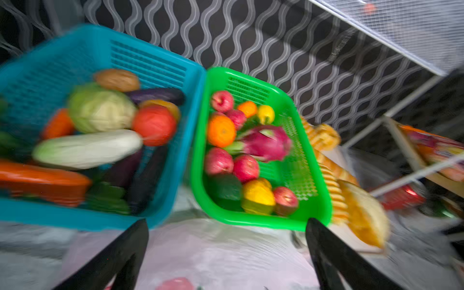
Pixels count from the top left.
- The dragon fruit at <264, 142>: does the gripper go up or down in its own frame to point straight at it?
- Down.
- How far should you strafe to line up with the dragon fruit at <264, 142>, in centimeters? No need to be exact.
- Right 9 centimeters.
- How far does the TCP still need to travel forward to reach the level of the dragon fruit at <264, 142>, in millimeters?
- 255 millimeters.
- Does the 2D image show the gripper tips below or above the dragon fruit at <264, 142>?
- Below.
